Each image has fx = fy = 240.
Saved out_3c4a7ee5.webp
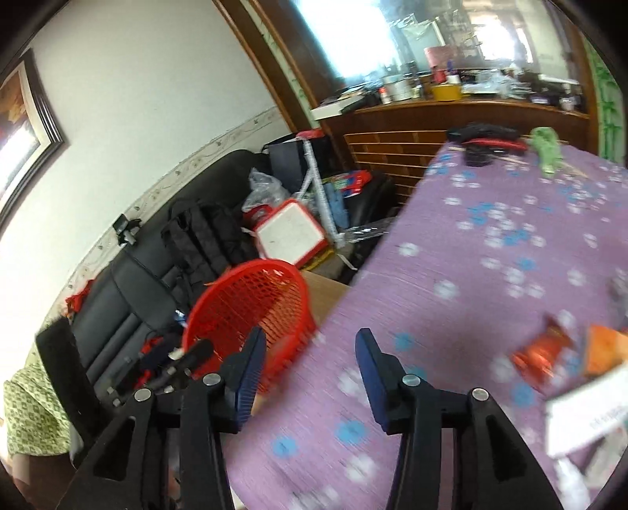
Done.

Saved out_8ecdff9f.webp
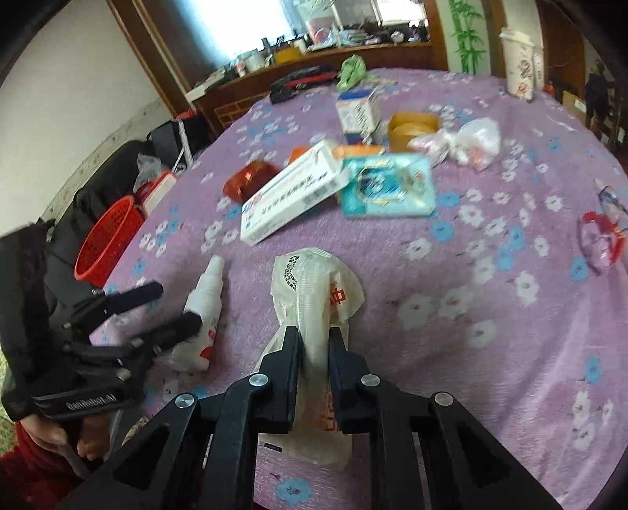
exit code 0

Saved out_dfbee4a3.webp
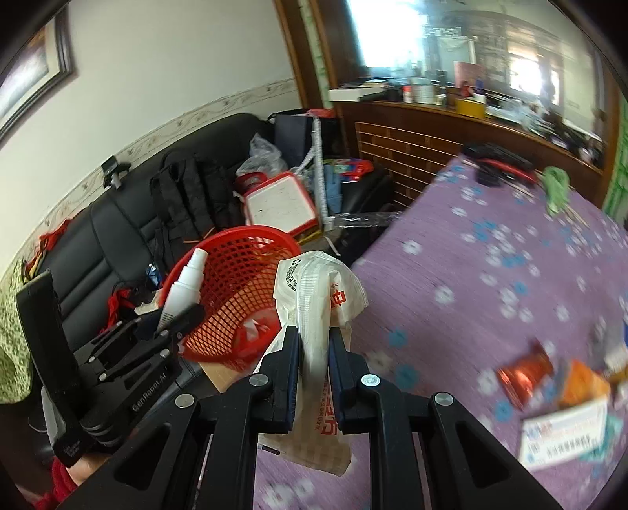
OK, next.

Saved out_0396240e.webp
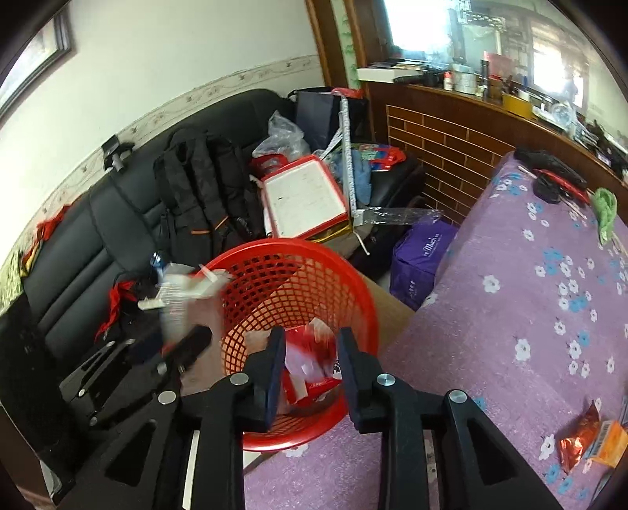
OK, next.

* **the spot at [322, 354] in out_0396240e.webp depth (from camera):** 30.8 centimeters
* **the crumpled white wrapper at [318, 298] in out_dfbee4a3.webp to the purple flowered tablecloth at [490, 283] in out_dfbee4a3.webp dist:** 26.0 centimeters
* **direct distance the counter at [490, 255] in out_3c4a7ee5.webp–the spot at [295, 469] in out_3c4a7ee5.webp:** 32.5 centimeters
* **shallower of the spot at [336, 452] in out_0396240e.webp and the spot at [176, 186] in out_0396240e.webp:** The spot at [336, 452] in out_0396240e.webp
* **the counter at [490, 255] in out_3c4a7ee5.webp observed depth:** 24.0 centimeters
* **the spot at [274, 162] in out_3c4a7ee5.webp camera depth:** 107.0 centimeters
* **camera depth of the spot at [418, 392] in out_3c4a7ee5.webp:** 6.8 centimeters
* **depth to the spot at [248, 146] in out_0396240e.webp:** 90.0 centimeters
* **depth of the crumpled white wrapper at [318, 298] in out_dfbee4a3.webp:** 11.2 centimeters
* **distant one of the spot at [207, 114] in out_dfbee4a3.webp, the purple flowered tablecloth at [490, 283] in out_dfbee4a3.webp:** The spot at [207, 114] in out_dfbee4a3.webp
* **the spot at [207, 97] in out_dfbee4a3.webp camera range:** 98.2 centimeters
